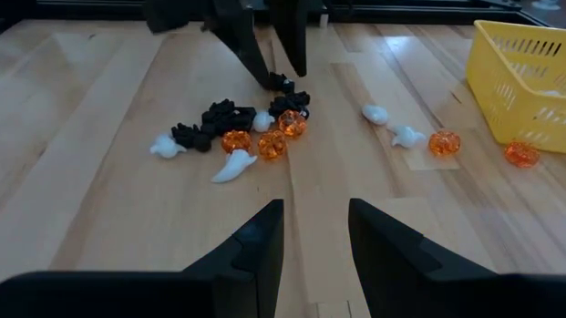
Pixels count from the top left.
1. Am I right that the Halloween decoration near <239, 137> is closer to the camera than the point at <354, 291>, or not? (Y/N)
N
2. How far away does the point at <380, 104> sit from the point where this was shot? Reply in plain English.
That's 0.289 m.
3. How far off is the point at <560, 169> from whoever took this picture? Reply in plain English.
Looks like 0.230 m.
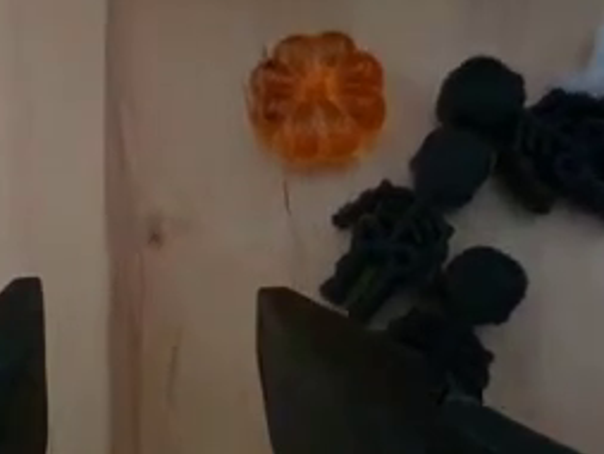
4. Am I right that the point at <309, 311> is closer to the camera than the point at <48, 106>, or not? (Y/N)
Y
5. How far away does the loose Halloween decoration near <469, 185> sit from the point where this was shot? Reply in plain English.
That's 0.129 m.
6. How far off is the point at <41, 264> from whoever took this picture? Reply in plain English.
Looks like 0.140 m.
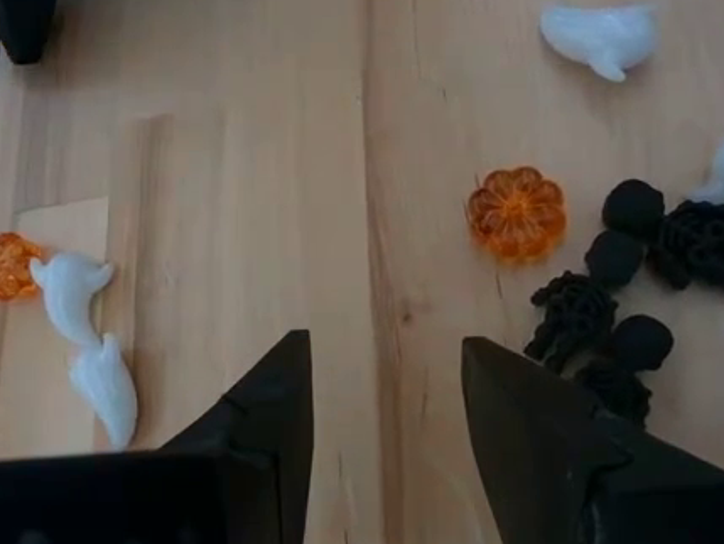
7. Am I right that the point at <191, 26> is closer to the camera than the pumpkin near <517, 212>, or not? (Y/N)
N
8. How far away does the point at <145, 392> sit from the point where this was shot? Reply in plain English.
That's 0.165 m.
9. How far off is the point at <206, 53> from whoever took this picture? Reply in plain English.
Looks like 0.184 m.
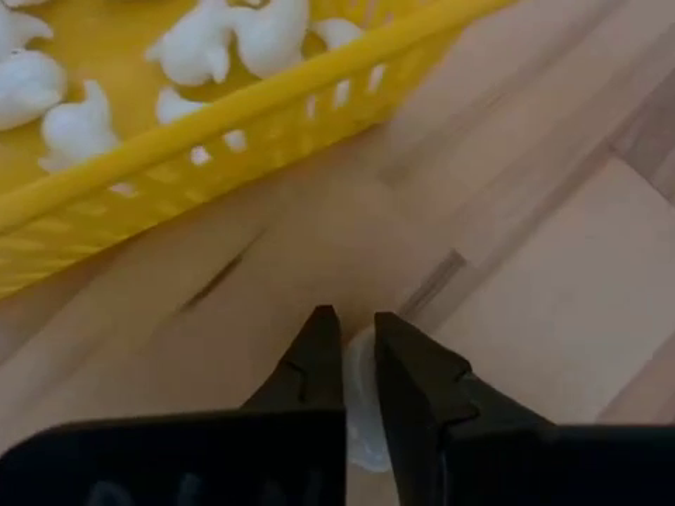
10. Am I right that the point at <281, 402> is closer to the camera than the point at <371, 107>, or not? (Y/N)
Y
11. How far away does the point at <177, 35> sit from the point where this was shot? Reply in plain English.
That's 0.112 m.
12. How far off is the point at <405, 312> from whoever took this picture? Reply in plain English.
Looks like 0.113 m.
